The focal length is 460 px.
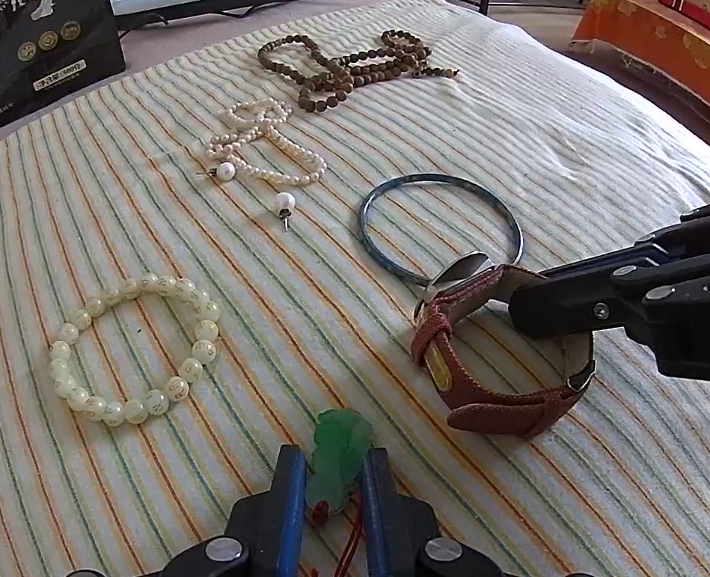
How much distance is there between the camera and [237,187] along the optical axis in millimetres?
201

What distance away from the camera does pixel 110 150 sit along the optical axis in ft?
0.741

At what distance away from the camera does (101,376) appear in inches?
5.28

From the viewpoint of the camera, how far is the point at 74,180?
209mm

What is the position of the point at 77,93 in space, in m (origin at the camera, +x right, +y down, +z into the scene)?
(-0.224, -0.169, 0.308)

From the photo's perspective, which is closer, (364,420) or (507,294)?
(364,420)

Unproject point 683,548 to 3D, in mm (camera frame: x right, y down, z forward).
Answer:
(107, 77, 101)

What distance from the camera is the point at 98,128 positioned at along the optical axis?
0.244 metres

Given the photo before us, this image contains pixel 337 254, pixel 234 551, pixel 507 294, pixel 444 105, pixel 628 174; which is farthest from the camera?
pixel 444 105

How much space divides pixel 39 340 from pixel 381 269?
5.22 inches

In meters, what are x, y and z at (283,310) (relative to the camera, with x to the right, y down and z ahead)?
(-0.024, 0.007, 0.155)

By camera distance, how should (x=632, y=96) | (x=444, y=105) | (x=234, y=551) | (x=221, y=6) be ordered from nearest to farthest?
(x=234, y=551) → (x=444, y=105) → (x=632, y=96) → (x=221, y=6)

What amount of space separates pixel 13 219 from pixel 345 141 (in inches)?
6.99

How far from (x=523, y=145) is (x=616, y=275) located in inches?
5.97

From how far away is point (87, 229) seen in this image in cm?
18.1

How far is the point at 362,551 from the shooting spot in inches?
4.14

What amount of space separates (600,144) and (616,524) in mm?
231

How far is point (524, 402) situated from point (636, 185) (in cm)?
18.2

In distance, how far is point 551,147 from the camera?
24.5cm

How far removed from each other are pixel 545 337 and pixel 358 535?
86mm

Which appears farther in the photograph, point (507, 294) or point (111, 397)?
point (507, 294)

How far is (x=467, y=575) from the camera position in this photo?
6.5 cm

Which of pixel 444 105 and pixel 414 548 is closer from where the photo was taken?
pixel 414 548
